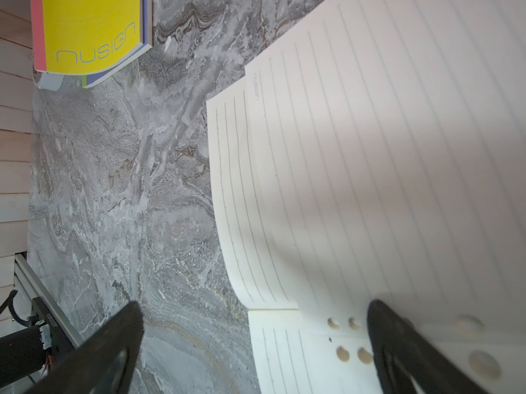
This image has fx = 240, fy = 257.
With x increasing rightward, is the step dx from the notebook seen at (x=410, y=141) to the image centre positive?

no

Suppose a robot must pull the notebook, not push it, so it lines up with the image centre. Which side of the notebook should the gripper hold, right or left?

left

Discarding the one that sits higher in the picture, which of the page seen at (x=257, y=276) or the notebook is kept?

the page

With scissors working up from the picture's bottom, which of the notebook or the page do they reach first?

the page

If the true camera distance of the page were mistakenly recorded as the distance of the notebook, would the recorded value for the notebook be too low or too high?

too high

